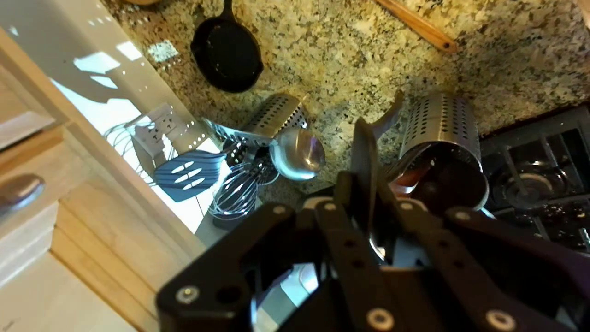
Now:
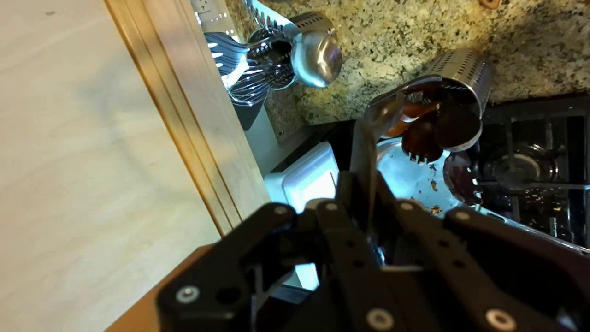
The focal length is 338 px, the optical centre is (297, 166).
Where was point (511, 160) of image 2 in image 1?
[519, 182]
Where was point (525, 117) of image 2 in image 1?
[519, 142]
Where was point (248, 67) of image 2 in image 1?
[230, 171]
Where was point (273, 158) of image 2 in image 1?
hidden
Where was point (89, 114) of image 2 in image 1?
out of view
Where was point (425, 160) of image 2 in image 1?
hidden
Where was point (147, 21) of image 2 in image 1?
[121, 267]
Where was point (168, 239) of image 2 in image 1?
out of view
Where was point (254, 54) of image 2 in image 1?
[233, 156]
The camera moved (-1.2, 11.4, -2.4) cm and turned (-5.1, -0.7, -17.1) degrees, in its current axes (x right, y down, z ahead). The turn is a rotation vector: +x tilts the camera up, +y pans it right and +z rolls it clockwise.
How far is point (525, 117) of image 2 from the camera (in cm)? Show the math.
In image 1: (519, 142)
Lens distortion: small
Without the rotation = (519, 142) rotated by (5.1, 0.7, 17.1) degrees = (527, 180)
Parallax in y = 180 − 117 = 63 px
Pixels from centre = 180 − 166 = 14 px
Depth = (focal length × move down − pixels from centre × move ahead) ÷ parallax = (338 × 11.4 − 14 × (-2.4)) ÷ 63 = (3853.2 − (-33.6)) ÷ 63 = 3886.8 ÷ 63 = 61.7 cm
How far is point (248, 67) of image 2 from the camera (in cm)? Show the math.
In image 1: (230, 171)
Lens distortion: small
Without the rotation = (230, 171) rotated by (5.1, 0.7, 17.1) degrees = (240, 122)
Parallax in y = 122 − 67 = 55 px
Pixels from centre = 122 − 166 = -44 px
Depth = (focal length × move down − pixels from centre × move ahead) ÷ parallax = (338 × 11.4 − (-44) × (-2.4)) ÷ 55 = (3853.2 − 105.6) ÷ 55 = 3747.6 ÷ 55 = 68.1 cm
